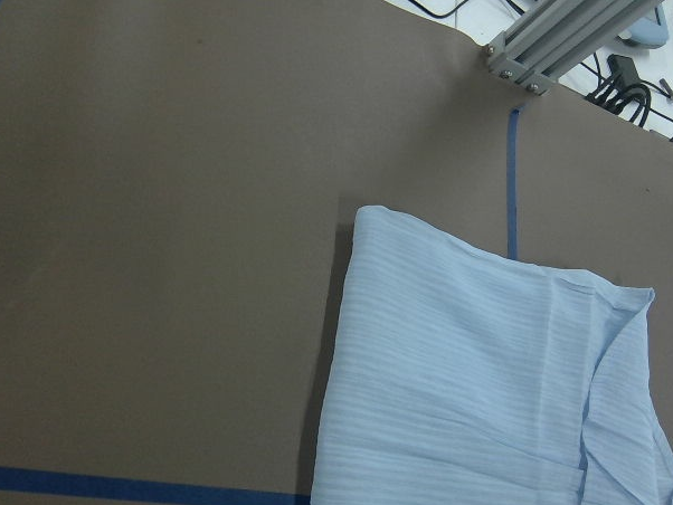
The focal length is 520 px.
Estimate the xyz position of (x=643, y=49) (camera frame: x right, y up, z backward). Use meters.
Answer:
(0.494, 0.327, -0.824)

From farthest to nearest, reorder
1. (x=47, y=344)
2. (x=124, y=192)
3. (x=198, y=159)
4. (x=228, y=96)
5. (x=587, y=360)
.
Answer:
(x=587, y=360), (x=228, y=96), (x=198, y=159), (x=124, y=192), (x=47, y=344)

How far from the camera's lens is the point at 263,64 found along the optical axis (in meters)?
0.378

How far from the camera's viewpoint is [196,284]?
31.0cm

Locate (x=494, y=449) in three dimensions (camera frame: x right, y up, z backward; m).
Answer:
(0.110, -0.137, -0.359)

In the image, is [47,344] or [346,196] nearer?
[47,344]

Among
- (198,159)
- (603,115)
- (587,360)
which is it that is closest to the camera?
(198,159)

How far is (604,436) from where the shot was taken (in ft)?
1.327

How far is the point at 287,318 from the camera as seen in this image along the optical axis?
0.327 metres

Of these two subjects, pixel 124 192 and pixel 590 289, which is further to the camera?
pixel 590 289

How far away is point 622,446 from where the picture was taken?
408 millimetres

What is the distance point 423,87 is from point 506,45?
9.2cm

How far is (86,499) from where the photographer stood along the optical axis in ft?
0.837

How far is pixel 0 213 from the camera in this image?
27.8cm

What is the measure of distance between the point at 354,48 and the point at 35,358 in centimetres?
31.6

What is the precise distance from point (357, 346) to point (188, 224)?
0.132m

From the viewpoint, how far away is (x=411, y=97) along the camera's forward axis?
0.431 metres

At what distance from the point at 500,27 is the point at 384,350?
0.531m

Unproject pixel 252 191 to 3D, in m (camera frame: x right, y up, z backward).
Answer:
(-0.056, 0.040, -0.344)

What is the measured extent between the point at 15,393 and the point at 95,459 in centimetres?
5.1

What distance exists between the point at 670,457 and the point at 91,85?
522 millimetres

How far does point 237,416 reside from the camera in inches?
11.69

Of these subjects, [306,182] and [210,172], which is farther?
[306,182]
